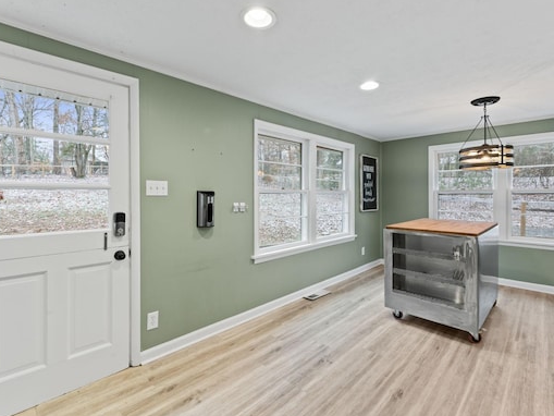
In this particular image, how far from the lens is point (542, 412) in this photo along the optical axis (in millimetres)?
1798

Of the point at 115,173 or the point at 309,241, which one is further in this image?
the point at 309,241

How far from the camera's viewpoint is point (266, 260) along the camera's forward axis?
10.8ft

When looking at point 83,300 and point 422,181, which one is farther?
point 422,181

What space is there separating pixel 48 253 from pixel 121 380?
41.1 inches

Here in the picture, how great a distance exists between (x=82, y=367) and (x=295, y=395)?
1.49 meters

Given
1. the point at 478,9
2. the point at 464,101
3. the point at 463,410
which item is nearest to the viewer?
the point at 478,9

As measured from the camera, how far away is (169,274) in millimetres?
2493

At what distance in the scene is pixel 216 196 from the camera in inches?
111

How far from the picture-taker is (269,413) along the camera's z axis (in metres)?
1.85

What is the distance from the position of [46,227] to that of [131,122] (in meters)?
0.92

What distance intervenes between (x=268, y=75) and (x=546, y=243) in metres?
4.27

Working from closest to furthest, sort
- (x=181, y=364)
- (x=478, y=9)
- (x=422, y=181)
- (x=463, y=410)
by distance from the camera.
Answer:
(x=478, y=9)
(x=463, y=410)
(x=181, y=364)
(x=422, y=181)

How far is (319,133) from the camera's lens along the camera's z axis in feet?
13.2

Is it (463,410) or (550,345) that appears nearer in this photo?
(463,410)

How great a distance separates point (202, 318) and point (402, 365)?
1750mm

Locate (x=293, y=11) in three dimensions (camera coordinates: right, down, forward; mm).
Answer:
(94, -1115, 1606)

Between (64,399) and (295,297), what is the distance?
2.36m

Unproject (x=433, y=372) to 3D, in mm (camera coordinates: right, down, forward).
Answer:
(1203, 1258, 2225)

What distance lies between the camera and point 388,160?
5.33m

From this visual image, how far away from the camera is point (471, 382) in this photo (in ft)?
6.88

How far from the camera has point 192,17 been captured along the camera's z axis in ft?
5.56

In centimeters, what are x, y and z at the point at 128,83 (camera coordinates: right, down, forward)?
(-112, -95, 221)
